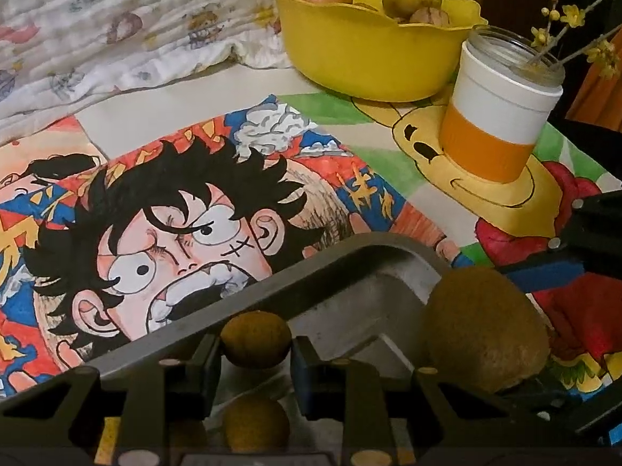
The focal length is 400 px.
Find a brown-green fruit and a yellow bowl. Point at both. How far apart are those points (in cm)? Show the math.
Brown-green fruit: pixel (256, 338), depth ≈ 15.8 cm
Yellow bowl: pixel (351, 49), depth ≈ 27.9 cm
Gap in the image plane ≈ 20.9 cm
Depth gap = 27.9 - 15.8 = 12.1 cm
Distance = sqrt(gap in the image plane^2 + depth gap^2) = sqrt(20.9^2 + 12.1^2) = 24.1 cm
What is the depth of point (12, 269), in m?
0.21
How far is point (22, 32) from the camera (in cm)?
25.1
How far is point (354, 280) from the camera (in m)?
0.21
